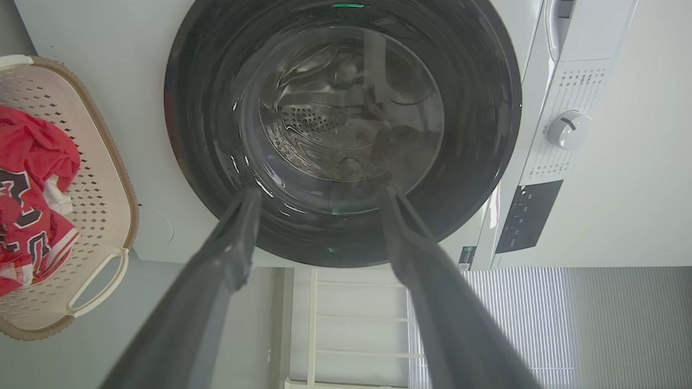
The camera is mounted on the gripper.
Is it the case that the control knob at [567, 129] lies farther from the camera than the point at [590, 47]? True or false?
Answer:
true
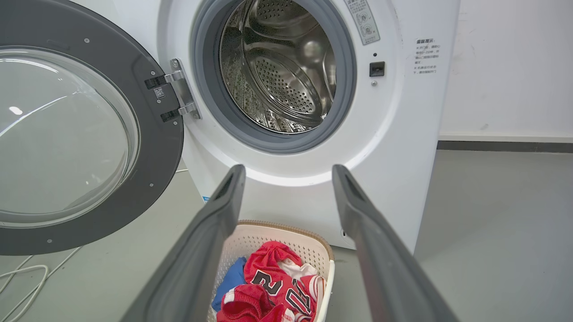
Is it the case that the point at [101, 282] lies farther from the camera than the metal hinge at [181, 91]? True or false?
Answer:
true
